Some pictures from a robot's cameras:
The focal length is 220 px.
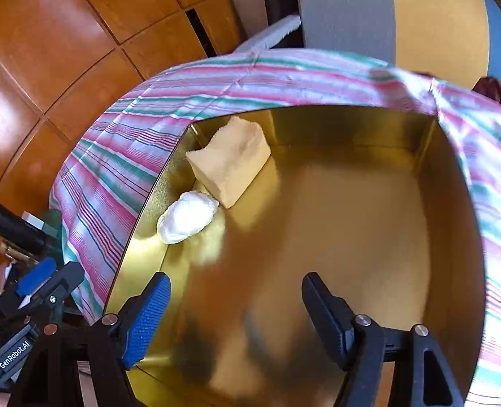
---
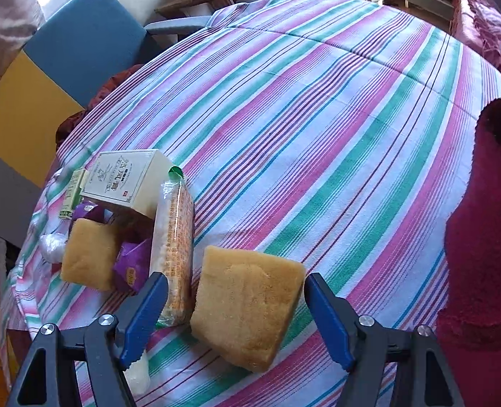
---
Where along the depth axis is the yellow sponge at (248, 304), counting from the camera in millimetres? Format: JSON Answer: {"value_mm": 108}
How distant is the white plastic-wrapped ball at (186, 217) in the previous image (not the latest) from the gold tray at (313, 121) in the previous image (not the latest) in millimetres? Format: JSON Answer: {"value_mm": 157}
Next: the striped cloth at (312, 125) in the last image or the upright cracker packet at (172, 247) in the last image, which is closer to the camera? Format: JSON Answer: {"value": "upright cracker packet"}
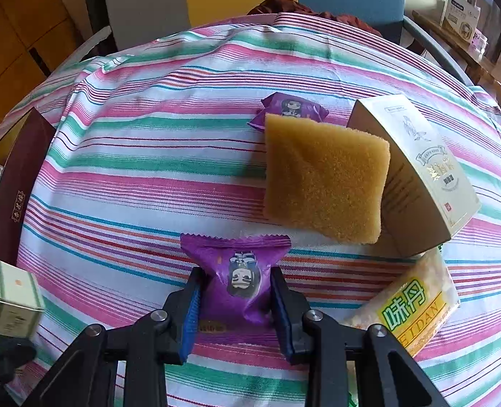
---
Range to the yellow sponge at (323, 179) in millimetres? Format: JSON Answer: {"value_mm": 98}
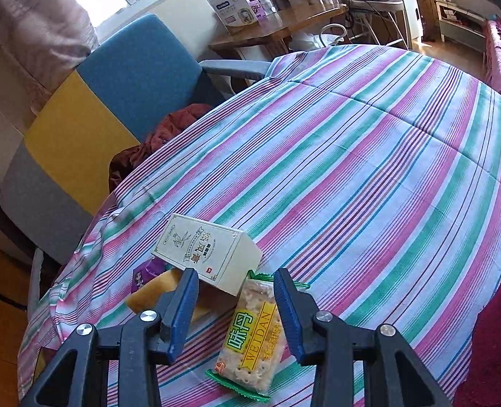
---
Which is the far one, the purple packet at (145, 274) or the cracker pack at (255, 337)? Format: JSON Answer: {"value": "purple packet"}
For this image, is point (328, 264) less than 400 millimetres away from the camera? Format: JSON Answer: {"value": true}
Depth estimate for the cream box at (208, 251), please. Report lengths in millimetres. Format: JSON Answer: {"value_mm": 184}
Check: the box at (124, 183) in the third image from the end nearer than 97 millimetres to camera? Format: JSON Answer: {"value": false}
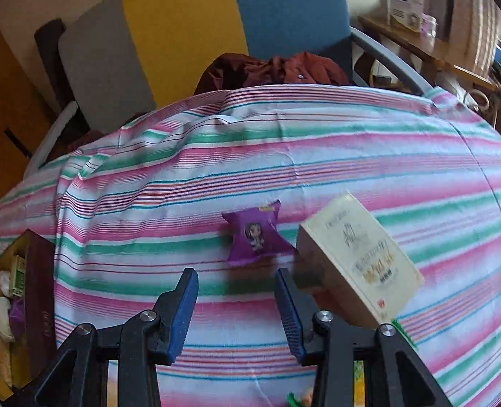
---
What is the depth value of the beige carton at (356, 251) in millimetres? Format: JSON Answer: {"value_mm": 139}
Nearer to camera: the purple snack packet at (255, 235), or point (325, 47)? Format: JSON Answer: {"value": "purple snack packet at (255, 235)"}
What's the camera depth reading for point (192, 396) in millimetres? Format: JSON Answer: {"value_mm": 130}
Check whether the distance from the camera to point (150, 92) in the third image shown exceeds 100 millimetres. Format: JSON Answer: {"value": true}
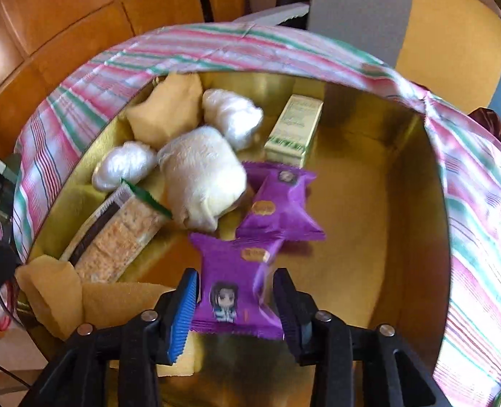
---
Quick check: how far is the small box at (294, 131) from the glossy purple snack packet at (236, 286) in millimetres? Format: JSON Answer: {"value_mm": 121}
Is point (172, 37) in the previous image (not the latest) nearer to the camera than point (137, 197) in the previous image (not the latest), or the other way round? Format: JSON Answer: {"value": "point (137, 197) in the previous image (not the latest)"}
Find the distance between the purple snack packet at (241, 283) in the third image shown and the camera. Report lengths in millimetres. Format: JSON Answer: {"value_mm": 91}
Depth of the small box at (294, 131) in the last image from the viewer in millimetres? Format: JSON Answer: {"value_mm": 165}
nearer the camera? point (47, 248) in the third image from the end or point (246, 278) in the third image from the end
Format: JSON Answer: {"value": "point (246, 278) in the third image from the end"}
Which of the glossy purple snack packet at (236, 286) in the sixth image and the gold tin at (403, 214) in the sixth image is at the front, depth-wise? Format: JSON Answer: {"value": "glossy purple snack packet"}
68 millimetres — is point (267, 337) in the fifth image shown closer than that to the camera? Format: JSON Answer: {"value": false}
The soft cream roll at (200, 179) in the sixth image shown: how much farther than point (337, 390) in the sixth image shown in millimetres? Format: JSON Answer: {"value_mm": 96}
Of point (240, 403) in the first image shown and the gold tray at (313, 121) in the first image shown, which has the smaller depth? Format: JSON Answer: {"value": "point (240, 403) in the first image shown"}
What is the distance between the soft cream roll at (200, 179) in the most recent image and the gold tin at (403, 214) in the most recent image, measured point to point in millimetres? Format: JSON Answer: {"value_mm": 162}
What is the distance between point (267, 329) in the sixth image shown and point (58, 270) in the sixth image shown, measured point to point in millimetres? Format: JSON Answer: {"value_mm": 131}
